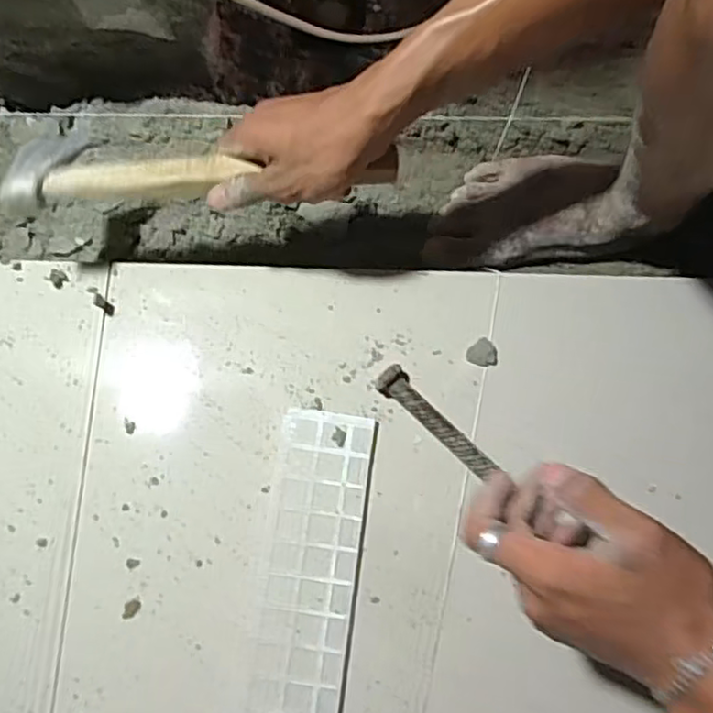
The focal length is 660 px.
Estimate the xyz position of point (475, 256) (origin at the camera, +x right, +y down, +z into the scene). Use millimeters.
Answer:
(110, -93, 614)

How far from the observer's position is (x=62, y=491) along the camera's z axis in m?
0.521

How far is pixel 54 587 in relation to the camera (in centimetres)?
50.0

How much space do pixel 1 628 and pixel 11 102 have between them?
500mm

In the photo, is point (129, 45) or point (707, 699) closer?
point (707, 699)

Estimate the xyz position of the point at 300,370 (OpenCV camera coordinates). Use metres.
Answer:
(-0.048, 0.012, 0.554)

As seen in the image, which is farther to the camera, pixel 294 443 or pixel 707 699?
pixel 294 443

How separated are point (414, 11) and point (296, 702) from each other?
671 mm

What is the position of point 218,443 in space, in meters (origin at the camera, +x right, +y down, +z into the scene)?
(-0.113, 0.071, 0.535)

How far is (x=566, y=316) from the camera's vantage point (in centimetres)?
56.0

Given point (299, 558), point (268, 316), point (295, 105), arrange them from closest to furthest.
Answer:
1. point (295, 105)
2. point (299, 558)
3. point (268, 316)

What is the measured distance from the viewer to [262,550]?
1.659ft

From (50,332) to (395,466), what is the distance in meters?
0.313

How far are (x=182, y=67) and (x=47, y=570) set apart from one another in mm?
480

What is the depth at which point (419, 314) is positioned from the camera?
56.5 cm

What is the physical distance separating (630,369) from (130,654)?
0.453 m

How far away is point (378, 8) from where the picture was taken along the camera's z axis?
70.7 cm

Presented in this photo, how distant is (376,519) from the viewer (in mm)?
520

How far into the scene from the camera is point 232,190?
48.6cm

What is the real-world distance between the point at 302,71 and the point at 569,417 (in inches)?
17.34

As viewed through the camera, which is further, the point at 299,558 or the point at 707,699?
the point at 299,558

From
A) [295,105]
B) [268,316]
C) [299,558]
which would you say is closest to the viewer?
[295,105]

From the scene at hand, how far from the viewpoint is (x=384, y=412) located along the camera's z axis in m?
0.543
